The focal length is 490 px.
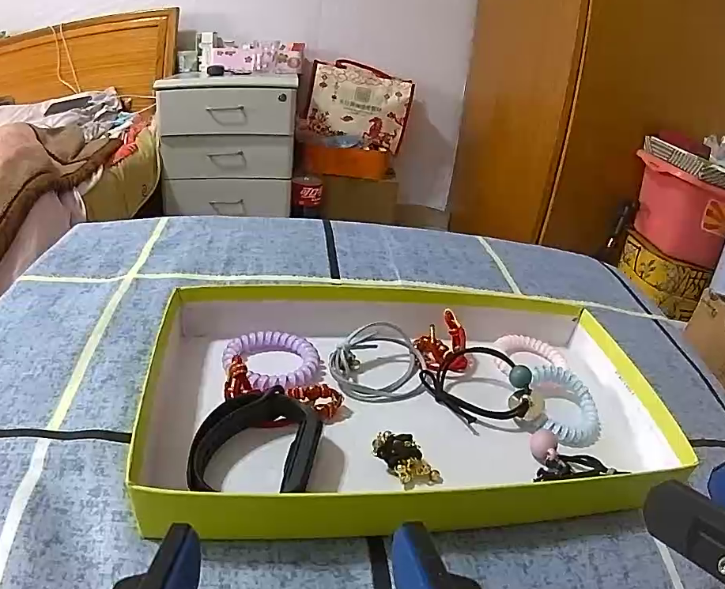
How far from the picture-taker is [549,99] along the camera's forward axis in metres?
1.070

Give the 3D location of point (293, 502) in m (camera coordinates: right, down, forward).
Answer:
(-0.023, 0.072, 0.156)

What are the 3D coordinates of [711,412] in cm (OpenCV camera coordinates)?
(27.6, 7.0, 30.1)

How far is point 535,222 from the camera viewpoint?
3.814ft

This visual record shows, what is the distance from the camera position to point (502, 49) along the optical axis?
4.401 feet

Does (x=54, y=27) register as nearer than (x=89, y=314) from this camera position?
No

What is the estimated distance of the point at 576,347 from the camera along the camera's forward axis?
1.075ft

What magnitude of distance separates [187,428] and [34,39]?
190.3 cm

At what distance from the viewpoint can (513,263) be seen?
449 millimetres

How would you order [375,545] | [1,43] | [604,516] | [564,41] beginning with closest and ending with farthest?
[375,545] < [604,516] < [564,41] < [1,43]

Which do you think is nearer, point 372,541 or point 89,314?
point 372,541

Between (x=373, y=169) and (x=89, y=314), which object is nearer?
(x=89, y=314)

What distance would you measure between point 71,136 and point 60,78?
0.558m

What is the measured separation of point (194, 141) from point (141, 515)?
1302 mm

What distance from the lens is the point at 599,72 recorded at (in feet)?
3.114

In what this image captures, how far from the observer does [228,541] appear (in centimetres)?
16.6

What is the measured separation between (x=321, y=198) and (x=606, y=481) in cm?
154.5

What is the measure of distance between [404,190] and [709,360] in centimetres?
140.3

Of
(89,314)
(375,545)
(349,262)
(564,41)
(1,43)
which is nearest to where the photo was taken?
(375,545)

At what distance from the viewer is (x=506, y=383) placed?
28.3 centimetres

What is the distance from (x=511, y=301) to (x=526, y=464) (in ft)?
0.397

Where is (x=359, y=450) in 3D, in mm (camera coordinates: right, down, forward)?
(-1, 72, 219)

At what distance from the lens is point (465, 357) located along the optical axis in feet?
0.955
